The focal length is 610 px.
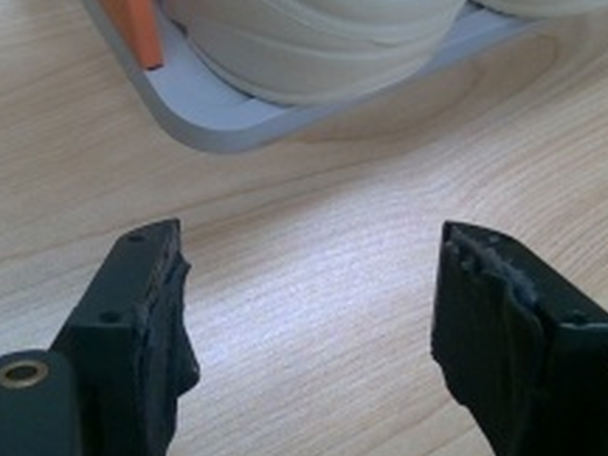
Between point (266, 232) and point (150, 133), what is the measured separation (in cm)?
4.8

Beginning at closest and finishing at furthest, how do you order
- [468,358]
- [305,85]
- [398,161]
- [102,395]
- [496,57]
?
[102,395], [468,358], [305,85], [398,161], [496,57]

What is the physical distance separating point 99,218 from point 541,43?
0.191 metres

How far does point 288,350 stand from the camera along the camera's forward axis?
172mm

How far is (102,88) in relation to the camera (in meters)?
0.194

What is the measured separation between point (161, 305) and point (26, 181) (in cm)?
10.7

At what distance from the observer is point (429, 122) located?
0.225 metres

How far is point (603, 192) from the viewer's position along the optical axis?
0.761 ft

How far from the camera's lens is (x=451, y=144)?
0.730 feet

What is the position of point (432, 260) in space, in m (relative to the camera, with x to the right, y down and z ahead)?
(0.040, 0.011, 0.199)

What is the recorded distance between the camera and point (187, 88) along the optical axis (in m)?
0.189

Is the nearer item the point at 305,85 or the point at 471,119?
the point at 305,85

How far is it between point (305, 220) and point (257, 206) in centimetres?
1.6

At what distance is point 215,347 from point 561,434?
4.09 inches

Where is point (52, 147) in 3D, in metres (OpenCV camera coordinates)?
(-0.076, -0.024, 0.180)

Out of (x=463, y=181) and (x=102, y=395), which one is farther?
(x=463, y=181)

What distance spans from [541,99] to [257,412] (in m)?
0.165

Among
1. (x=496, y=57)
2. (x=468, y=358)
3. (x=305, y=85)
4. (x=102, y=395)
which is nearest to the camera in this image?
(x=102, y=395)

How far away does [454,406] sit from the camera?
178 mm

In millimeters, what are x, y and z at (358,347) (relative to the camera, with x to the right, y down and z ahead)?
(16, 35, 178)

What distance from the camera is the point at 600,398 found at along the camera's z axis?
0.258 feet

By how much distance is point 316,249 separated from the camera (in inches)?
7.45

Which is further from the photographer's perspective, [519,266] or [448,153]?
[448,153]
